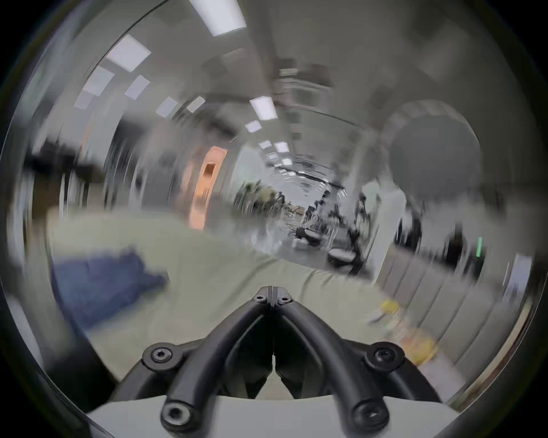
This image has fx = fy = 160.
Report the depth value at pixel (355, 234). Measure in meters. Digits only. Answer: 2.833
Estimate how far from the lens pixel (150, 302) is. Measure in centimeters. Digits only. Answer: 40.3
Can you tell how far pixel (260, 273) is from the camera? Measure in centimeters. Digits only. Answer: 96.3
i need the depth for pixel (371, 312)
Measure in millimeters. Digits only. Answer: 689
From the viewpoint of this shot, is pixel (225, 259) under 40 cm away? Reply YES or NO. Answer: NO
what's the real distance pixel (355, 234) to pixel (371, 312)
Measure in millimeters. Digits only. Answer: 2381
